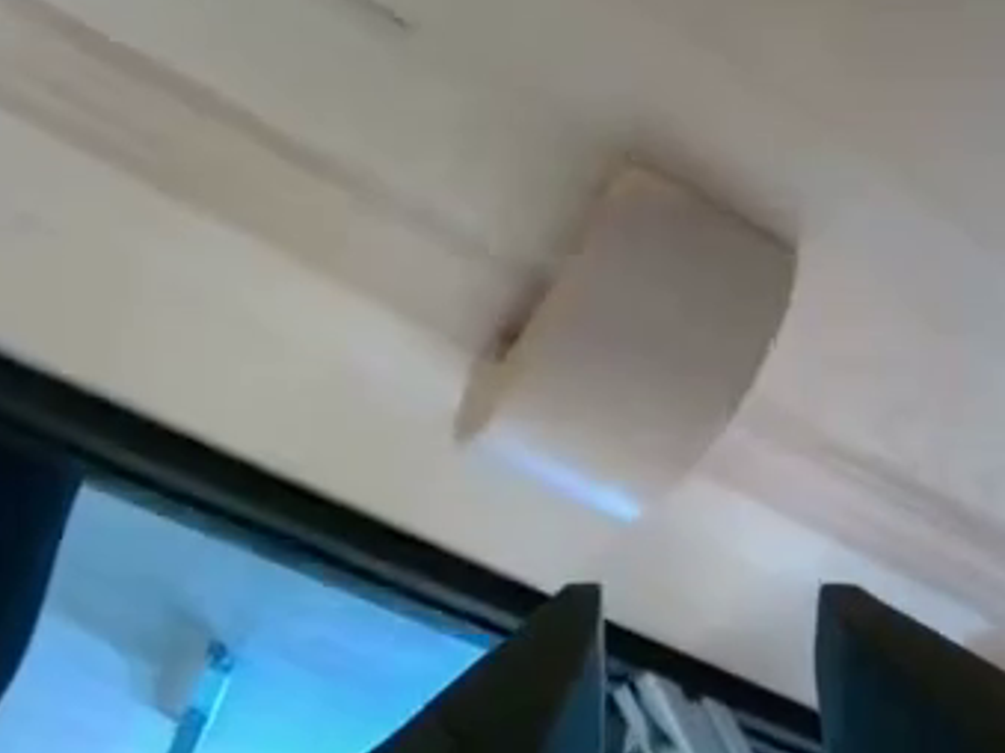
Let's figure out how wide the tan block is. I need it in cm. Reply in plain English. About 4 centimetres, judging by the image.
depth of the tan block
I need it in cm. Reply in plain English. The tan block sits about 15 centimetres away.
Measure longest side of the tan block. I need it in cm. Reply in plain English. Probably 5 centimetres.
